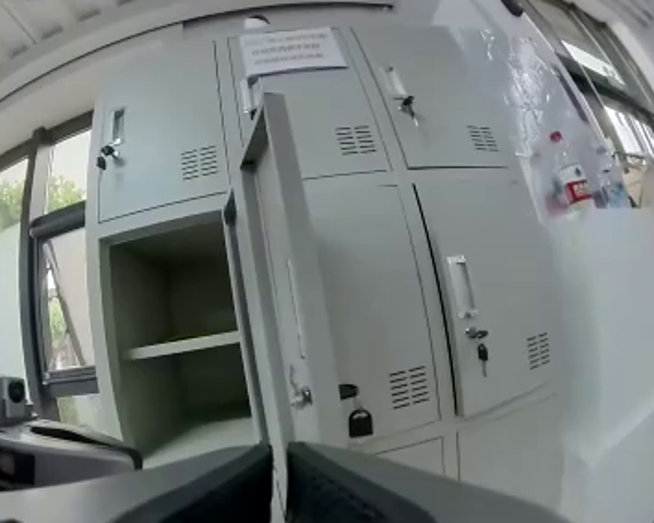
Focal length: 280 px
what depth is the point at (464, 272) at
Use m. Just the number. 0.482
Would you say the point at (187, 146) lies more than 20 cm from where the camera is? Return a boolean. true
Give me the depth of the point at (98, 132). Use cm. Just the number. 45.9
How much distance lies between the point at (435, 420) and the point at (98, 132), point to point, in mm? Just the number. 861
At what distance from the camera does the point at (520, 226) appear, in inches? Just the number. 21.0
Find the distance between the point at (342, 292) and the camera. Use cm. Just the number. 44.4
